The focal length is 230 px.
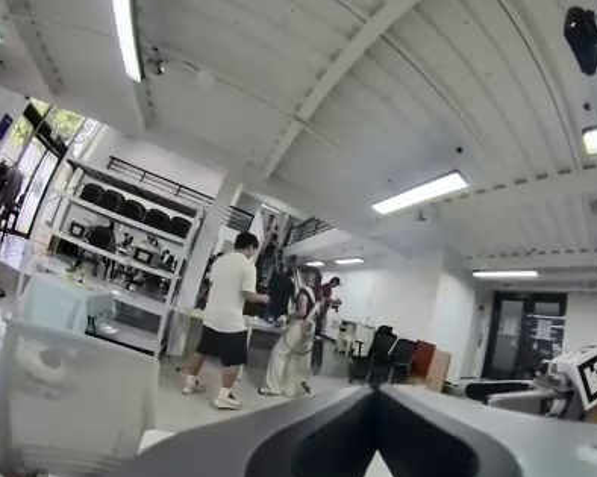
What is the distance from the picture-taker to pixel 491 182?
6.215 ft

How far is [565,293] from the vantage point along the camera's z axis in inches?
100.73

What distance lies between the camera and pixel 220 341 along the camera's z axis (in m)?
1.93

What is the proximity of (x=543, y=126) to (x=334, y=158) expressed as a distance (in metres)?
2.20

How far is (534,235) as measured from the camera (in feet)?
7.07

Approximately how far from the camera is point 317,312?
2532 mm

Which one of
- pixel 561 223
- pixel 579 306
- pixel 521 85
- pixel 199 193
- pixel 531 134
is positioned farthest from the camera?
pixel 199 193

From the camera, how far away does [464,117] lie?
4.811 feet

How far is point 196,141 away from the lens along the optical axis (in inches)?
134.42

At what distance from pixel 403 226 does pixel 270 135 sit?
226.1 centimetres

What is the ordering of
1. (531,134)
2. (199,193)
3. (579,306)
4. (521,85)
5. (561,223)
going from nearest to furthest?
(521,85)
(531,134)
(561,223)
(579,306)
(199,193)

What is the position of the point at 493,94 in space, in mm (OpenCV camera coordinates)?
(1312, -1151, 1178)

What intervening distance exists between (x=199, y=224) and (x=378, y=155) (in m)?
2.55

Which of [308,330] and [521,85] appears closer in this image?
[521,85]

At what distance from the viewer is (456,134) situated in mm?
1658

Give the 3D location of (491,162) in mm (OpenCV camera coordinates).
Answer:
(1792, -831, 1690)

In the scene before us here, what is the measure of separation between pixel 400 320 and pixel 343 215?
229.4cm

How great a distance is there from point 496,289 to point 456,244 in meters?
1.96

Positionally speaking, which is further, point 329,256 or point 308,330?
point 329,256

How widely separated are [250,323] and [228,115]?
2.51m

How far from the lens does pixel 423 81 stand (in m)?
1.42

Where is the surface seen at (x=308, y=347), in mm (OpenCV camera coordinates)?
(67, 1234, 2444)

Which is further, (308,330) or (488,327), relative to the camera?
(488,327)
